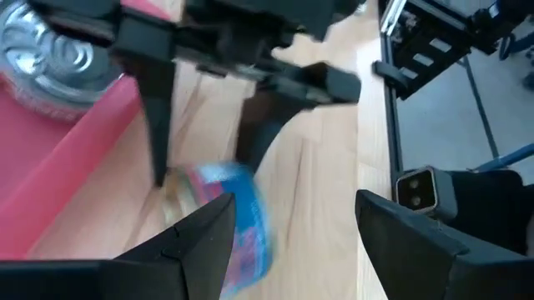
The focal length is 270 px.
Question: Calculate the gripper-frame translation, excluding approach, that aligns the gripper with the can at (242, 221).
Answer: left 2.4 cm, down 2.7 cm

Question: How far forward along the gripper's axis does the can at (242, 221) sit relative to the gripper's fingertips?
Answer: 2.5 cm

